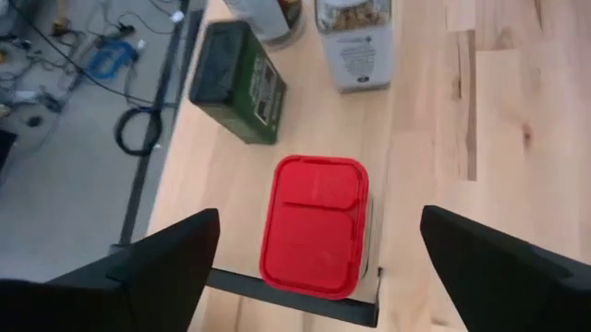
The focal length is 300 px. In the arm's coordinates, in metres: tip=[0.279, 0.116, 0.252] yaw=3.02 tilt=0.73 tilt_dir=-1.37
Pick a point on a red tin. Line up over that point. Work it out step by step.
Red tin: pixel (313, 224)
Spot straight below the gripper: (338, 231)
Offset right in the image ~ -0.012 m
Offset up in the image ~ 0.004 m
Image right, in the arm's axes = (cos(yaw), sin(yaw)) = (cos(3.02), sin(3.02)) = (-0.993, 0.121)
Image up, in the arm's axes = (-sin(yaw), cos(yaw)) = (-0.121, -0.993)
Move = offset right * image right + offset up * image up = -0.012 * (-0.993, 0.121) + 0.004 * (-0.121, -0.993) = (0.011, -0.005) m
New position = tip + move = (0.279, 0.116) + (0.011, -0.005) = (0.290, 0.111) m
Distance to move = sqrt(0.011**2 + (-0.005)**2) = 0.012 m
Lined up before the move (within 0.02 m)? 0.012 < 0.02, so yes
